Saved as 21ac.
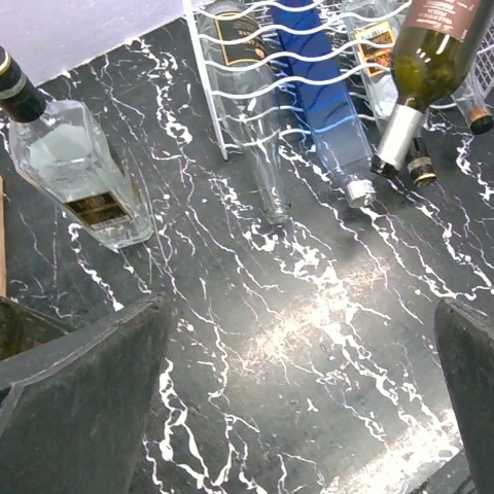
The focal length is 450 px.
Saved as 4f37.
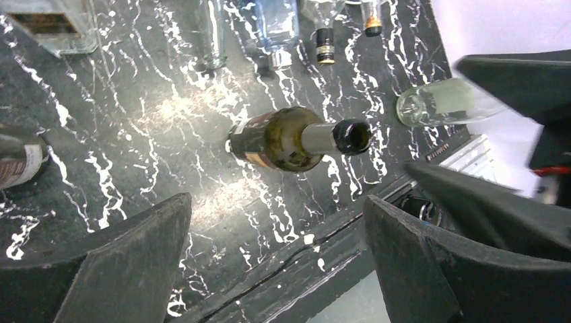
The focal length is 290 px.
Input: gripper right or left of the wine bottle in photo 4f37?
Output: right
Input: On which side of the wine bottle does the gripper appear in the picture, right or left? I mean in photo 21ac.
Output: left
